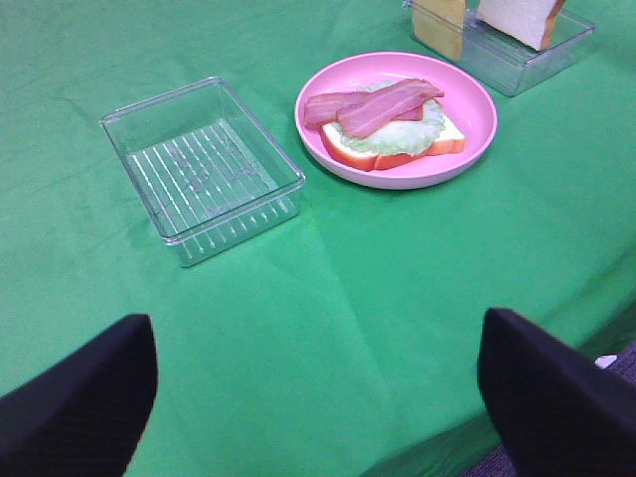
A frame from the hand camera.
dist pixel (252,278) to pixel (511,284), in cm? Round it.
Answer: 22cm.
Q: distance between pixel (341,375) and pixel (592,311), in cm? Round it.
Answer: 21cm.
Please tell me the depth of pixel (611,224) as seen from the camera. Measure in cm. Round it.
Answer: 45cm.
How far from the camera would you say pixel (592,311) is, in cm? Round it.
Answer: 40cm.
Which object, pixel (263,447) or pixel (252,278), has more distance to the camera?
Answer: Pixel (252,278).
